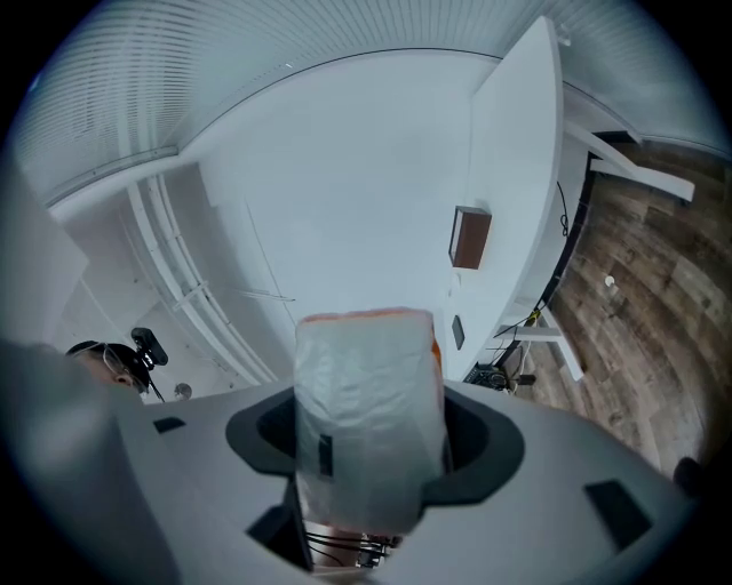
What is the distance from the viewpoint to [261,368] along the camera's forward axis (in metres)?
2.09

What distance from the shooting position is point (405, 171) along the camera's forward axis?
2.585 ft

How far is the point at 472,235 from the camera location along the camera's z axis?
0.56 meters

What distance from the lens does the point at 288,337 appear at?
2140 mm

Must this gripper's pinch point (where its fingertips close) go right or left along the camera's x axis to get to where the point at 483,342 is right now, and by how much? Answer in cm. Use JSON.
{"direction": "right", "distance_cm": 39.7}

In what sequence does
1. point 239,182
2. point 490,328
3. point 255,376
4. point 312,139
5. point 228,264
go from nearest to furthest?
point 490,328 → point 312,139 → point 239,182 → point 228,264 → point 255,376

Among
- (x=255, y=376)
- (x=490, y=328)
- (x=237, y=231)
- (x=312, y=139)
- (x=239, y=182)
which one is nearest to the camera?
(x=490, y=328)

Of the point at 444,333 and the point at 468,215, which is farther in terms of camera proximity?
the point at 444,333

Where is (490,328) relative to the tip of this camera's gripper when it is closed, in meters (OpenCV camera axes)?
(0.398, 0.056, 0.378)

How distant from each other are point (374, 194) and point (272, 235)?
871mm

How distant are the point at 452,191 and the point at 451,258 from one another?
417 mm

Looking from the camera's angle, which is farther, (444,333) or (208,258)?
(208,258)

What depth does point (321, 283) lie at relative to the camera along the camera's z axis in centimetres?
141.1

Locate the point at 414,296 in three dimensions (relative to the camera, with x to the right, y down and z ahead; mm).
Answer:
(342, 14, 1252)

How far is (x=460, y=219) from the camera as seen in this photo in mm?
579

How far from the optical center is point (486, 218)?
511 mm

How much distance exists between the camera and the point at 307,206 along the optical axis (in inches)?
40.71

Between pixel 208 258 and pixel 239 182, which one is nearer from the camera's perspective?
pixel 239 182

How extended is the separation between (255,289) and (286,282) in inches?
20.73

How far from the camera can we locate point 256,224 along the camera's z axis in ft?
3.96

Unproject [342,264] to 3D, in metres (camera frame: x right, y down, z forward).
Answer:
(-0.188, -0.221, 1.246)

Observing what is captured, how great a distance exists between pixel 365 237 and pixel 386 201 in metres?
0.26

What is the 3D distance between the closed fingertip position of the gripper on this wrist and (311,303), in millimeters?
1576

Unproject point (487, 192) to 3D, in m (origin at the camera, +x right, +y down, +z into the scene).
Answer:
(0.453, -0.388, 0.524)

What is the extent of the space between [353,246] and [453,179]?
2.348ft

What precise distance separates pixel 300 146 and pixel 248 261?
115.9cm

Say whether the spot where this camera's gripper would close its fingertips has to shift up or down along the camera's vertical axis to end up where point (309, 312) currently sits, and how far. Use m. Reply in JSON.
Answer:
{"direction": "down", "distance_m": 0.127}
